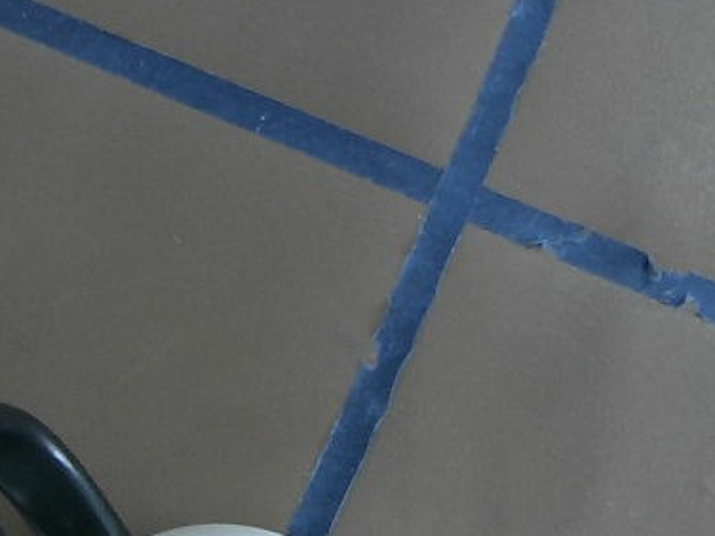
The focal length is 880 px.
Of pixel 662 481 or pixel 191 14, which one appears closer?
pixel 662 481

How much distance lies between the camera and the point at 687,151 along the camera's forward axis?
0.216 metres

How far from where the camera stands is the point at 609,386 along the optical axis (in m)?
0.206

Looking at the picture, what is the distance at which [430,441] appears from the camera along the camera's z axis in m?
0.204

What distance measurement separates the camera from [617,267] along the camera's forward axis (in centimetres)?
21.1

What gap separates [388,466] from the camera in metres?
0.204

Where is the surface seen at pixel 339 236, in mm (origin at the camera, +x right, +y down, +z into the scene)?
(-4, -8, 215)

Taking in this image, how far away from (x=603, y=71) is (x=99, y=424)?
149 millimetres

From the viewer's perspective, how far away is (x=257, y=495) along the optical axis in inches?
8.00

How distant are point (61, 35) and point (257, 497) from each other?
12.5cm

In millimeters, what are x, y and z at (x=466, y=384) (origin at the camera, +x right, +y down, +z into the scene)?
(26, 28, 207)

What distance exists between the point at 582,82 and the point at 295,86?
0.071m

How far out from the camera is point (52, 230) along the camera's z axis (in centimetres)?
21.7

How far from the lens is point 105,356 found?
0.210m

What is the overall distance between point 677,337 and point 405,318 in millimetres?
64

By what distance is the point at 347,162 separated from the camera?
0.714ft

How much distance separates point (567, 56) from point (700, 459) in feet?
0.335

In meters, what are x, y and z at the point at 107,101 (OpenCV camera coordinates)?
(-0.062, -0.041, 0.223)

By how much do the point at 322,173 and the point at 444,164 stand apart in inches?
1.17
